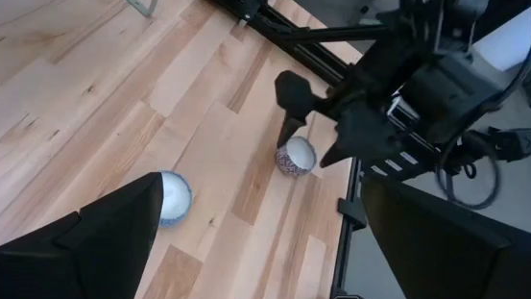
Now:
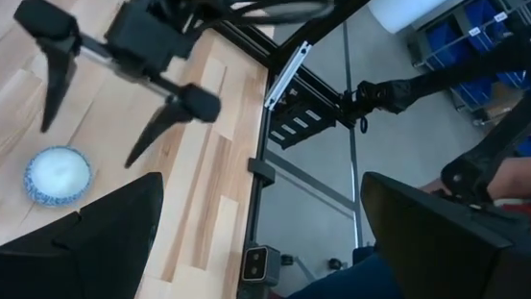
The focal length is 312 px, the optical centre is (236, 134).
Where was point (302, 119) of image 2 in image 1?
[396, 162]
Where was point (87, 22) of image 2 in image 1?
[193, 63]
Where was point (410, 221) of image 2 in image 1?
on the gripper
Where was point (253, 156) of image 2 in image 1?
[344, 196]
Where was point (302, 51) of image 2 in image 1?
hidden
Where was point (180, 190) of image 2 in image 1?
[268, 224]
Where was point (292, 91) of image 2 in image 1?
hidden
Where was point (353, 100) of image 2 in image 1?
[458, 143]
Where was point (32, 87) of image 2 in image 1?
[147, 116]
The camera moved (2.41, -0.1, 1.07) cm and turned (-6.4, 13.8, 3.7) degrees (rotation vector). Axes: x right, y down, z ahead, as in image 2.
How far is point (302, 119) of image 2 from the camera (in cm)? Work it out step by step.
In image 1: (396, 162)
Lens distortion: small
With the camera's turn undone = (396, 162) rotated by (6.4, -13.8, -3.7) degrees = (310, 119)
Parallax in x = 310 - 302 = 8 px, too small to triangulate
Depth ≈ 81.1 cm
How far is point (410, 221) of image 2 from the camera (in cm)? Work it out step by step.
In image 1: it moves with the camera, so can't triangulate
Depth ≈ 8.2 cm
